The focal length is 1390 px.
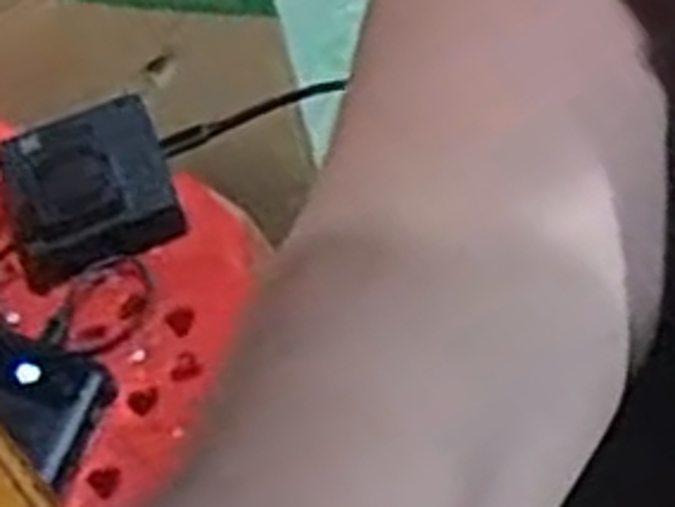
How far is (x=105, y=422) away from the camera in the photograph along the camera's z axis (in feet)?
2.17

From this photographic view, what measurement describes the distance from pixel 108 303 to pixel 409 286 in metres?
0.48

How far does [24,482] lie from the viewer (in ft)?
1.20

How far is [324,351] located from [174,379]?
0.47 meters

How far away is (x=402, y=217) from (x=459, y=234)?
0.036 ft

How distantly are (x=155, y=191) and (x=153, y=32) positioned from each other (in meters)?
0.23

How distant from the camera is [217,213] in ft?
2.40

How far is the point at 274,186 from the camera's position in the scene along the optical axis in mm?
1087

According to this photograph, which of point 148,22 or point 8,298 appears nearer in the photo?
point 8,298

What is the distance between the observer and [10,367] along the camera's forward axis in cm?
66.8

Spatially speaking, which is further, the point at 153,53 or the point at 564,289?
the point at 153,53

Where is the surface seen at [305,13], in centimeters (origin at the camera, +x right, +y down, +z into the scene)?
(-3.0, -22.7, 132.8)

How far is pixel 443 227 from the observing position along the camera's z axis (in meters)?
0.25

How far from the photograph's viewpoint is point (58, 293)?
702 mm

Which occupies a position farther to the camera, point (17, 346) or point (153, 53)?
point (153, 53)

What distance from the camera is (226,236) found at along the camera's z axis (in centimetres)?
72.4

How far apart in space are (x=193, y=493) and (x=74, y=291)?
514mm

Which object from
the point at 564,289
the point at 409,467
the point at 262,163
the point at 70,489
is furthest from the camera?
the point at 262,163

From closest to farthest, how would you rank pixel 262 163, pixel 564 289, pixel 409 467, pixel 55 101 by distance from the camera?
pixel 409 467
pixel 564 289
pixel 55 101
pixel 262 163

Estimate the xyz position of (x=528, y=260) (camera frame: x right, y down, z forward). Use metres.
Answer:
(0.036, 0.001, 0.262)

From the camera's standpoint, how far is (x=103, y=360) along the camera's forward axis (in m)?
0.68

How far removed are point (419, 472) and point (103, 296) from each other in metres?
0.51

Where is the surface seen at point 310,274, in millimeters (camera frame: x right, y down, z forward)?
(-5, 4, 236)
